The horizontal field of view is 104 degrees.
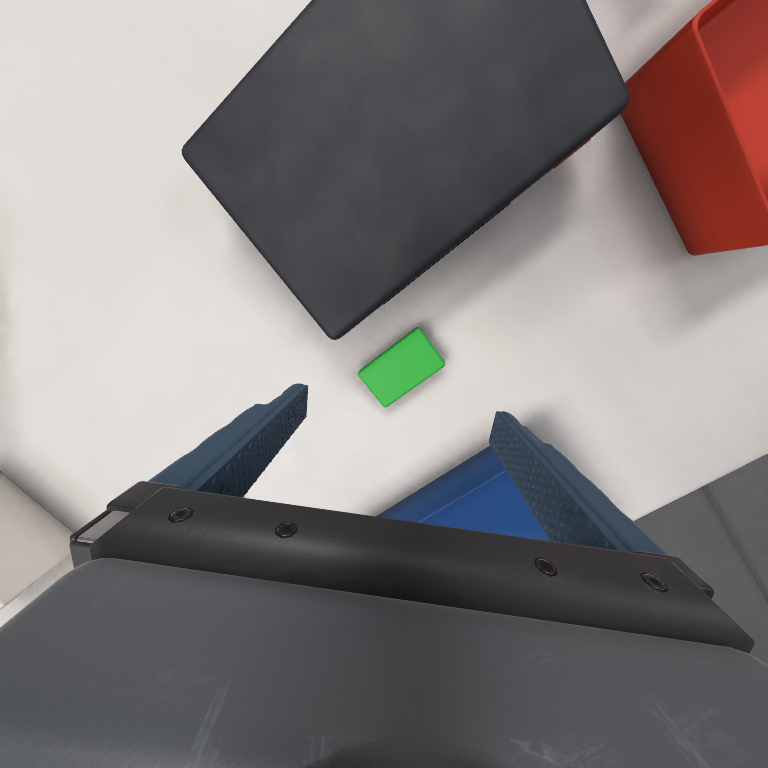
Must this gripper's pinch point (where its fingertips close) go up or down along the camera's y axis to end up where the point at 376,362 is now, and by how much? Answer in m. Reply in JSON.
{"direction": "up", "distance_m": 0.045}

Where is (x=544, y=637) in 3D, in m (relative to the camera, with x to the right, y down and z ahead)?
(0.027, 0.043, 0.051)

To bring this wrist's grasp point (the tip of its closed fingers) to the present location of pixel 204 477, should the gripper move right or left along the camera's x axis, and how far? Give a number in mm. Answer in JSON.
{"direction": "left", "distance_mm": 70}

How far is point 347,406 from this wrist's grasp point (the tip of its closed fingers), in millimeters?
179

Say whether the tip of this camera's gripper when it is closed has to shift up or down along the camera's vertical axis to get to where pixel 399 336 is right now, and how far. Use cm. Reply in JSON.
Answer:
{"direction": "up", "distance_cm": 7.6}

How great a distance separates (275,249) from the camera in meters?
0.259

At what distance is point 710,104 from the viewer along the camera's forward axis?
22.0cm

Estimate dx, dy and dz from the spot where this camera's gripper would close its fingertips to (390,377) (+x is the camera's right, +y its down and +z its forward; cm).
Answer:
(-0.3, -2.8, 13.8)

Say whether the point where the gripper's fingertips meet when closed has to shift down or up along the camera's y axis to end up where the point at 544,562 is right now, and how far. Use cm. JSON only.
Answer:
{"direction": "down", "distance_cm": 2.0}

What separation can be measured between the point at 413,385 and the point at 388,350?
5.0 cm

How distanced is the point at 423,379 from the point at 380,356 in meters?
0.056

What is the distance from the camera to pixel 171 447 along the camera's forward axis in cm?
40.5

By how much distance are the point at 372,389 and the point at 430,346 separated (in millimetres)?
83

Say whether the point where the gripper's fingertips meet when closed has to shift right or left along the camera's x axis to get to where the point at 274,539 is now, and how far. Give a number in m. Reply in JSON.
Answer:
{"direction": "left", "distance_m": 0.034}

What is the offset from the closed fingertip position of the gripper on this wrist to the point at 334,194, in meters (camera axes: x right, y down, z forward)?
(-0.052, -0.177, 0.038)

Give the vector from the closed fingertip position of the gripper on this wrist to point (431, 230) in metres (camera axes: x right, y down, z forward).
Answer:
(0.029, -0.149, 0.042)

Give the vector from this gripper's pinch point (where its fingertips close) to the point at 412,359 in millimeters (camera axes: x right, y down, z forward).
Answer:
(22, -49, 131)

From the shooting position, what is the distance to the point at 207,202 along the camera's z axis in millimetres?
319

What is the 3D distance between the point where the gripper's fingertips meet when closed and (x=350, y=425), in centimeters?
18.8

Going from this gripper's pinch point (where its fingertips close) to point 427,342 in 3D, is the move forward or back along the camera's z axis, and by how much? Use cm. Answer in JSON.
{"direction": "forward", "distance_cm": 12.5}
